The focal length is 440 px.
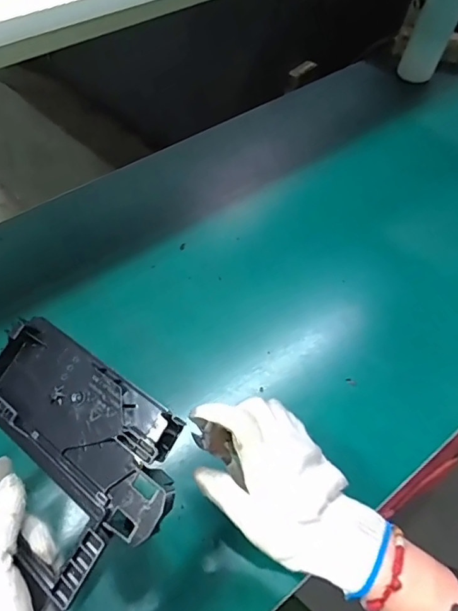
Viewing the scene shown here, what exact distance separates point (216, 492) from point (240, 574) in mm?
141

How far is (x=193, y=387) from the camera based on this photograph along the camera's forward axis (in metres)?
0.56

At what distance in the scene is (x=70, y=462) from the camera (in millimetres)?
330

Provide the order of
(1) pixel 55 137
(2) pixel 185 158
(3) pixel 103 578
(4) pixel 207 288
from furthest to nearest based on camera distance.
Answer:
1. (1) pixel 55 137
2. (2) pixel 185 158
3. (4) pixel 207 288
4. (3) pixel 103 578

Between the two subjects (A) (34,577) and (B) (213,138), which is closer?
(A) (34,577)

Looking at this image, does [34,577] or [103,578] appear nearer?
[34,577]

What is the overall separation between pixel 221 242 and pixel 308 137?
32.1 cm

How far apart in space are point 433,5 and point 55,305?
2.811 feet

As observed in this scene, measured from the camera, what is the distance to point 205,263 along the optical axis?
64.2cm

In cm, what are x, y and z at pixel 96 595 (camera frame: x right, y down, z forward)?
(-12.8, 26.6, 44.1)

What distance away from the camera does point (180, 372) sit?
22.41 inches

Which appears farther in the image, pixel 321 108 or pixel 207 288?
pixel 321 108

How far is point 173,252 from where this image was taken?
2.147 feet

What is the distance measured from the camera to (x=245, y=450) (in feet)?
1.25

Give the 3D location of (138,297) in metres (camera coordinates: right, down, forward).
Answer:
(-0.129, -0.015, 0.614)

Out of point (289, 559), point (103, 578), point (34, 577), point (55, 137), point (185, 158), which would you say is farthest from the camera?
point (55, 137)

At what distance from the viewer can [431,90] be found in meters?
0.89

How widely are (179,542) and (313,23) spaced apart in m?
1.10

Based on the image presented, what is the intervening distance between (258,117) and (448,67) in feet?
1.46

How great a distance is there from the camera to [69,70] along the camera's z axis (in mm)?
1776

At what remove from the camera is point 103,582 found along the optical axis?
0.44 metres

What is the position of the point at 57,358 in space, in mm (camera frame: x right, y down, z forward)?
(-143, 42, 360)

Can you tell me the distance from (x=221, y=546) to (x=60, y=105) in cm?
206.3
